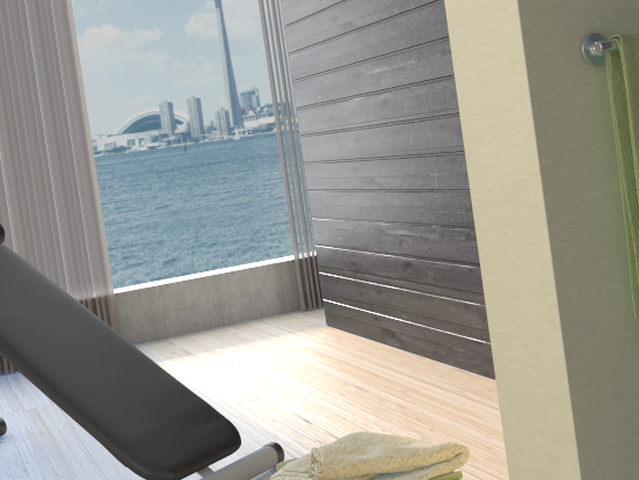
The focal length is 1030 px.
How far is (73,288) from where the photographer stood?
191 inches

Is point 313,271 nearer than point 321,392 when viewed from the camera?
No

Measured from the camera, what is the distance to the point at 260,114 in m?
34.2

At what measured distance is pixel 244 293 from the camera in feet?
17.1

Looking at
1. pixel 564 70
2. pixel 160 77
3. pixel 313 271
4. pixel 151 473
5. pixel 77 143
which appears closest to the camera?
pixel 564 70

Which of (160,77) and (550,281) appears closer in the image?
(550,281)

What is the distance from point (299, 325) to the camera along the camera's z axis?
193 inches

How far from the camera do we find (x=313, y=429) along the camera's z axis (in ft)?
10.4

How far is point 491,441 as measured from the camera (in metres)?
2.82

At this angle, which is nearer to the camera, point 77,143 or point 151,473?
point 151,473

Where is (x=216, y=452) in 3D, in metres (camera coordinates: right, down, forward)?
(-0.27, 0.55, 2.71)

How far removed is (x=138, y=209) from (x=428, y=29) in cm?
3247

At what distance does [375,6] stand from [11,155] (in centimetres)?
192

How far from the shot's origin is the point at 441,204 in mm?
3557

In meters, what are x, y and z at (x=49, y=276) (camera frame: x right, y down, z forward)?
(-1.24, 0.17, 4.79)

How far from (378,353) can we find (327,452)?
1884 mm

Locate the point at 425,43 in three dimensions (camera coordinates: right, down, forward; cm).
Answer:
(36, -67, 347)

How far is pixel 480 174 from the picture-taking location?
1559 mm

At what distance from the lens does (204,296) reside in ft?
16.8

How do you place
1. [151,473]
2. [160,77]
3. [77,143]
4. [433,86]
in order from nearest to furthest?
1. [151,473]
2. [433,86]
3. [77,143]
4. [160,77]

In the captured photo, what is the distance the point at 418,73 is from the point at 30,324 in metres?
1.53

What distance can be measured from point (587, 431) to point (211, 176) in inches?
1322

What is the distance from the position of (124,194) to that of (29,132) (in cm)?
3099
